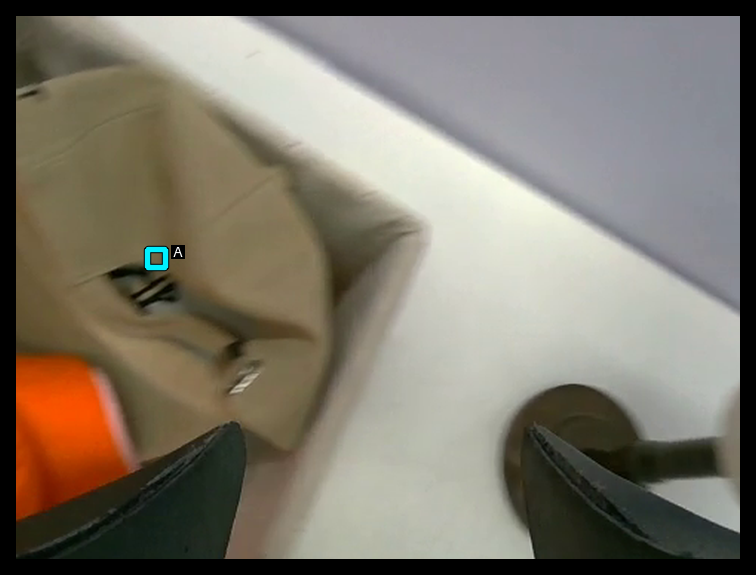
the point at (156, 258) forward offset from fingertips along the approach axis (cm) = 17.1
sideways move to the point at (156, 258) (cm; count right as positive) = -13.7
